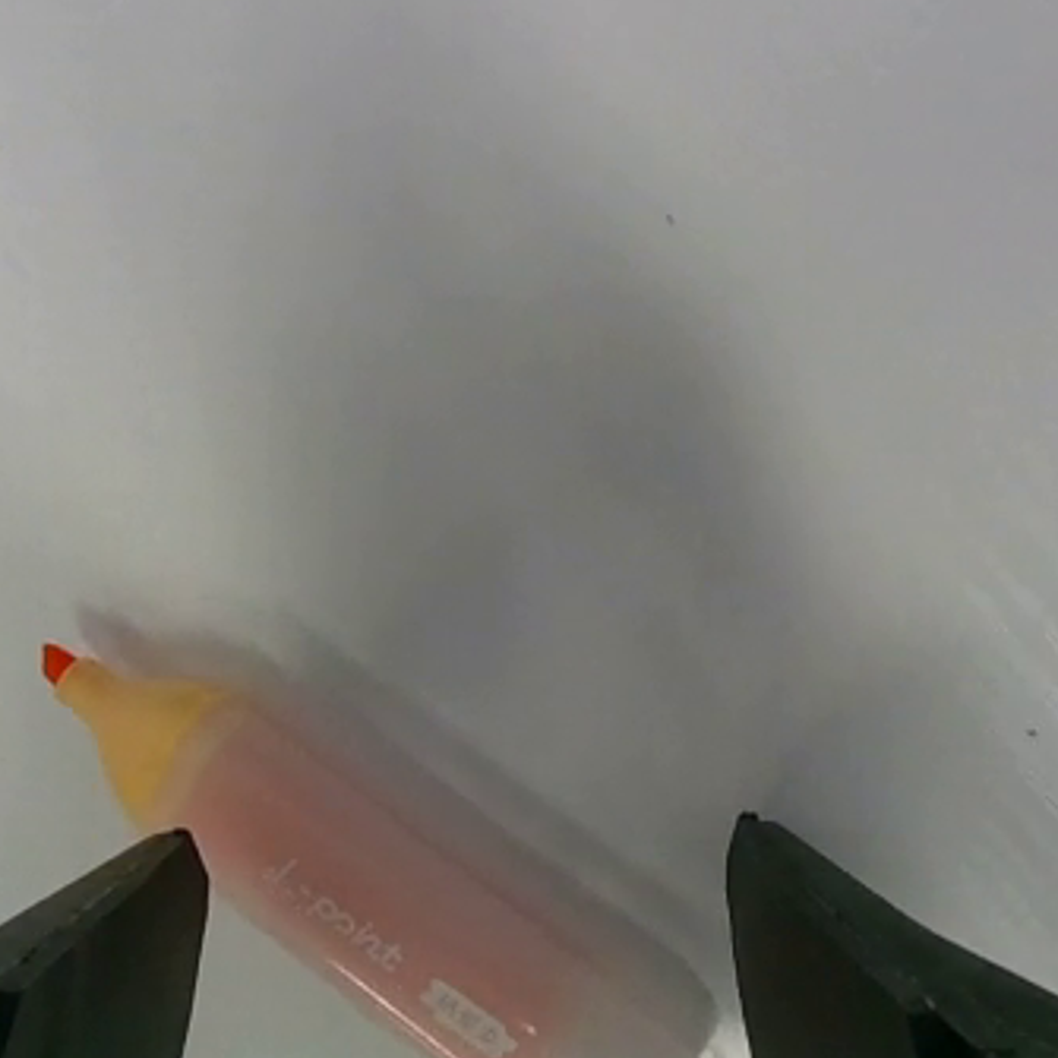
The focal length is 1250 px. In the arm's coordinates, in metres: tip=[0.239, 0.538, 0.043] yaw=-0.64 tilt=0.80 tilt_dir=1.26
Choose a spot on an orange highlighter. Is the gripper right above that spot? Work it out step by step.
Orange highlighter: at (576, 1037)
Going straight down, the gripper lands at: (498, 829)
Gap right in the picture ≈ 0.012 m
Gap up in the picture ≈ -0.025 m
Picture right, in the arm's axes = (cos(yaw), sin(yaw)) = (cos(-0.64), sin(-0.64)) = (0.802, -0.597)
Picture up, in the arm's axes = (-sin(yaw), cos(yaw)) = (0.597, 0.802)
Move = gap right · picture right + gap up · picture up = 0.012 · (0.802, -0.597) + (-0.025) · (0.597, 0.802) = (-0.005, -0.027) m
Goal = tip + move = (0.239, 0.538) + (-0.005, -0.027) = (0.234, 0.511) m
Length of the move = √((-0.005)² + (-0.027)²) = 0.027 m
Lined up (within 0.02 m)? 0.027 ≥ 0.02, so no
